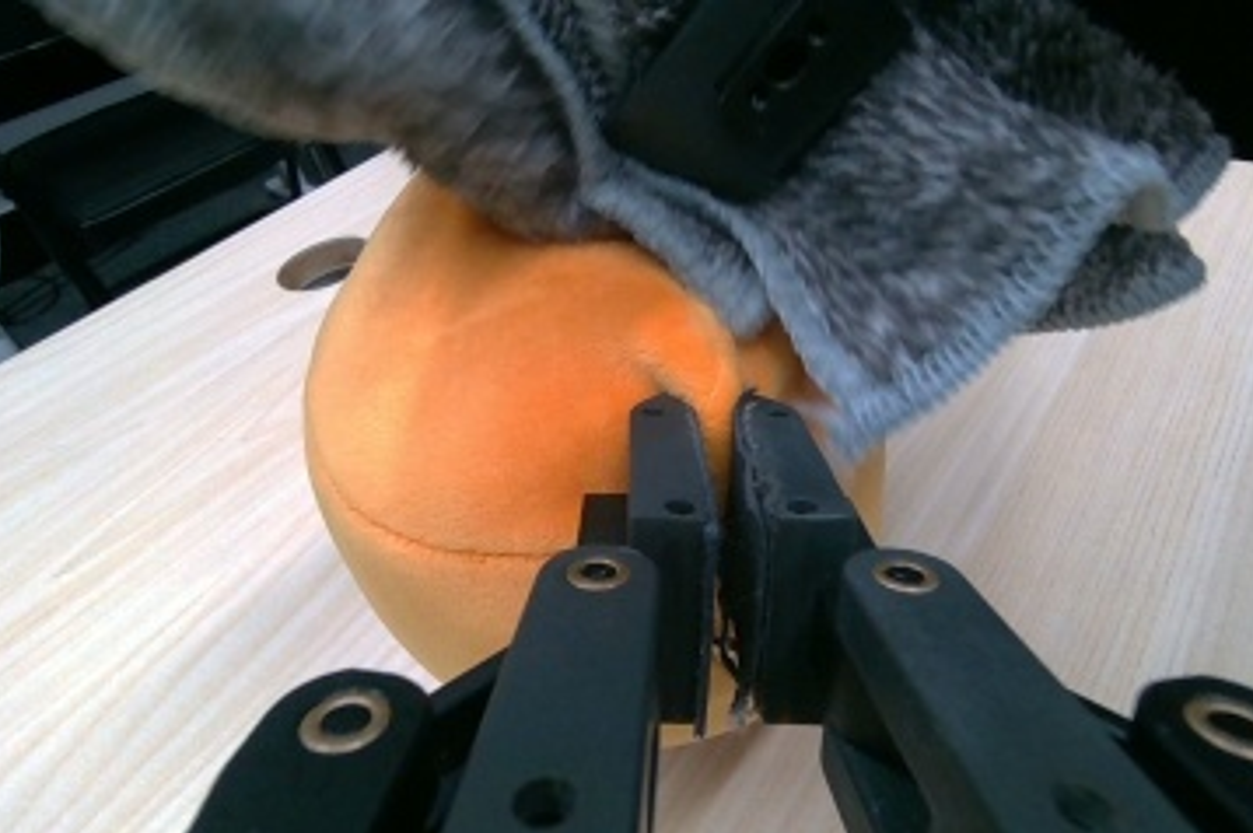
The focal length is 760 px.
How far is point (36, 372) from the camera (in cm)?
35.3
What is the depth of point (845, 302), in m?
0.10
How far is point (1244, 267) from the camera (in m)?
0.28
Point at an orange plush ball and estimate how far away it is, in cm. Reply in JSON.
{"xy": [498, 474], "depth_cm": 9.9}
